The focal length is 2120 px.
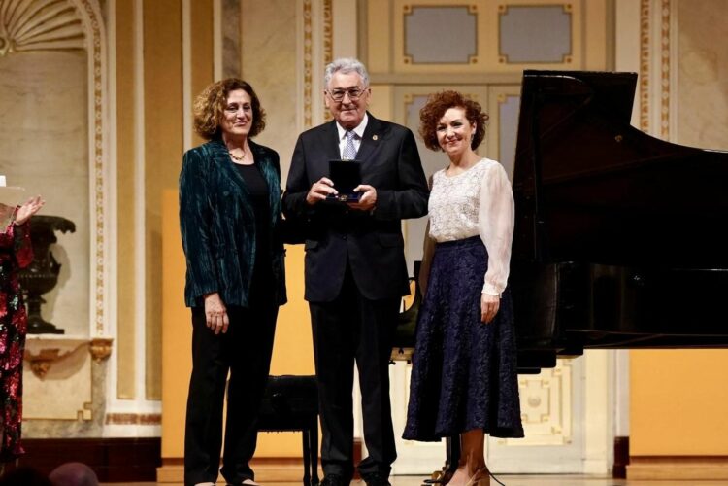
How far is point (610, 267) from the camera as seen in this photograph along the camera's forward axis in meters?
8.06

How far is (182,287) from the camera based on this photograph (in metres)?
13.2

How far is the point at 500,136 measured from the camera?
14031 mm

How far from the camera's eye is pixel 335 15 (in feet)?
45.2

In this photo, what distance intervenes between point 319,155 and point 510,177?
737 cm

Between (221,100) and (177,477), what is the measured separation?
5950mm

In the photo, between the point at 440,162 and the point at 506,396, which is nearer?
the point at 506,396

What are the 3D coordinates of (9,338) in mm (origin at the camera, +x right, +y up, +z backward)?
(-1627, -438, -9714)

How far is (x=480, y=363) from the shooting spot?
7.53 m

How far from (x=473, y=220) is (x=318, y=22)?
6.30 metres

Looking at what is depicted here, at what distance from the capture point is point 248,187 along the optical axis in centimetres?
740

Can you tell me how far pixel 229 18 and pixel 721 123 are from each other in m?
3.27

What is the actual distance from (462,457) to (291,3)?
653 cm

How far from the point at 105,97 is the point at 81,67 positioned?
0.97 ft

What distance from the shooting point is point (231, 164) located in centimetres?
739

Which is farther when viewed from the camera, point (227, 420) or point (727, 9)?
point (727, 9)

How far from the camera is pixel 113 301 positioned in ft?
44.6

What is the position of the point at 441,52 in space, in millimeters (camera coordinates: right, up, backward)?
(510, 1253, -13988)

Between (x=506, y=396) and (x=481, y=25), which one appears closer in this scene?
(x=506, y=396)

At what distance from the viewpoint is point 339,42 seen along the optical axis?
541 inches

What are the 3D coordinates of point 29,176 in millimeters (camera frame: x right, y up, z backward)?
(-2176, 433, -13786)
